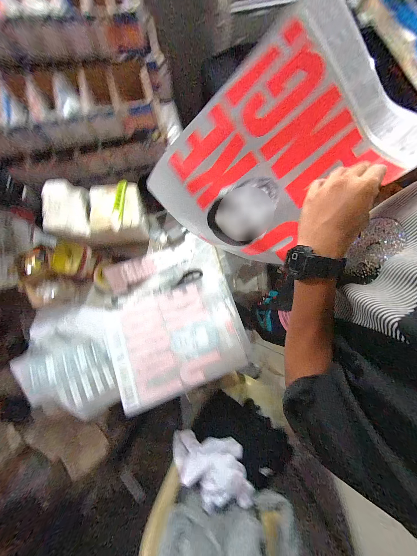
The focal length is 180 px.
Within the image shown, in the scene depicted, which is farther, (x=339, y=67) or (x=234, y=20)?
(x=234, y=20)

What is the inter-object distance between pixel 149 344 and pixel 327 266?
0.507 m

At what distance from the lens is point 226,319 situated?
1.838 feet

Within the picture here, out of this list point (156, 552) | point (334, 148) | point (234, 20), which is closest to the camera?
point (334, 148)

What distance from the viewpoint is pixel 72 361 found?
510 millimetres

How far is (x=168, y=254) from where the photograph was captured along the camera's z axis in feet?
2.001

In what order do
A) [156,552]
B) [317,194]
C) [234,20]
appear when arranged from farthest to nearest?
1. [234,20]
2. [156,552]
3. [317,194]

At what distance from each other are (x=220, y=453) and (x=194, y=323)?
0.494m

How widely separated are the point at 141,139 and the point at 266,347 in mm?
1270

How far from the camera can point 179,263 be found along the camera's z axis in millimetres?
604

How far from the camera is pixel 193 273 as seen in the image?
0.594m

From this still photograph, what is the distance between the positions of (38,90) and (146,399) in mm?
887

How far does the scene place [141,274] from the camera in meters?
0.579

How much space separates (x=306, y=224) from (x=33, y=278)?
716 millimetres

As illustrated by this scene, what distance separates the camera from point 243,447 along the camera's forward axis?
2.234ft

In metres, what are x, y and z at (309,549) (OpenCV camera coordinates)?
(0.325, 0.876, 0.581)

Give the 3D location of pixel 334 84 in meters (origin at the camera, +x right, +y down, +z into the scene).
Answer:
(0.173, -0.265, 0.247)

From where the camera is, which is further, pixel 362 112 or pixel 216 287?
pixel 216 287

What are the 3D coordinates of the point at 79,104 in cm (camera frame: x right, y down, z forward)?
(-33.8, -45.6, 47.4)

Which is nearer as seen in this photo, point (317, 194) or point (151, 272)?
point (317, 194)

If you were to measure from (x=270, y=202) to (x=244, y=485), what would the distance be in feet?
2.950

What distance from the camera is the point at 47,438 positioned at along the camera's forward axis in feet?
3.629

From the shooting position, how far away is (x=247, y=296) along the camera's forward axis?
1300 millimetres
